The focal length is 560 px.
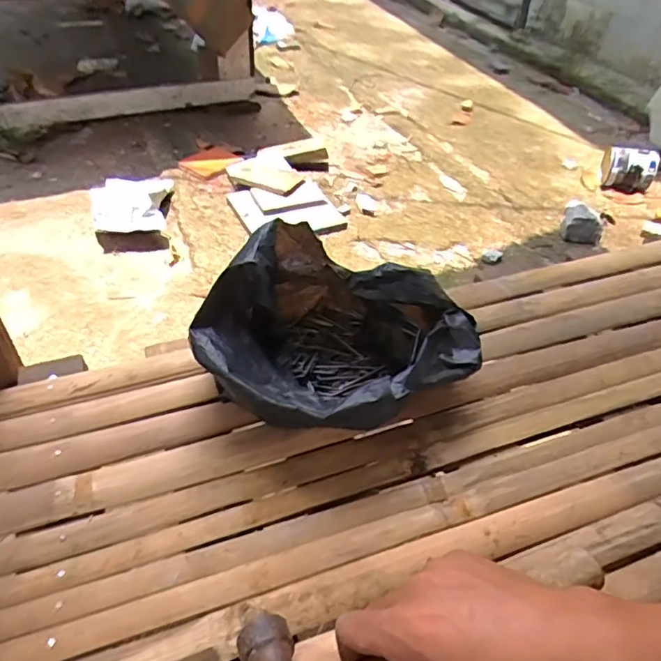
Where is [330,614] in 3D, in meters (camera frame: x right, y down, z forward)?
(0.000, 0.175, 0.342)

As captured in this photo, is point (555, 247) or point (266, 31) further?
point (266, 31)

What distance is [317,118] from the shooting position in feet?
5.95

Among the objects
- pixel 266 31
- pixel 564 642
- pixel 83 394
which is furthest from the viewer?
pixel 266 31

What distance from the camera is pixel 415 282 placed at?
0.44 meters

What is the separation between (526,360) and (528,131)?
5.695 feet

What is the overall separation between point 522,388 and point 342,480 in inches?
7.01

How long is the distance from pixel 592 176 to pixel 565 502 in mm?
1732

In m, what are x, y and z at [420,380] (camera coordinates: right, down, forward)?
(0.063, 0.035, 0.388)

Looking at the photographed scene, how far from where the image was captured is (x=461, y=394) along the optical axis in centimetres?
46.2

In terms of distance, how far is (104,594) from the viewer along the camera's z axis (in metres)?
0.35

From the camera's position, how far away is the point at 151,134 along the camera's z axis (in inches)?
64.54

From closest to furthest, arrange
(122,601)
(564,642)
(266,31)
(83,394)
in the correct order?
(564,642) → (122,601) → (83,394) → (266,31)

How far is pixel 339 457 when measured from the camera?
0.42m

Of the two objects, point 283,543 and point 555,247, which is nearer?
point 283,543

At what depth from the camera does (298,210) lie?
142.7 centimetres

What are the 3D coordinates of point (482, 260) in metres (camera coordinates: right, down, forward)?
(0.388, -0.178, 1.413)

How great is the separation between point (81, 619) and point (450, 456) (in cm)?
27.2

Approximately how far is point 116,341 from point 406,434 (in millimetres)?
850

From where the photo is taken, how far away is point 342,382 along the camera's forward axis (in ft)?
1.51

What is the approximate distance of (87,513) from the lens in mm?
383

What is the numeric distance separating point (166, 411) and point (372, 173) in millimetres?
1297

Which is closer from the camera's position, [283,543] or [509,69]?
[283,543]
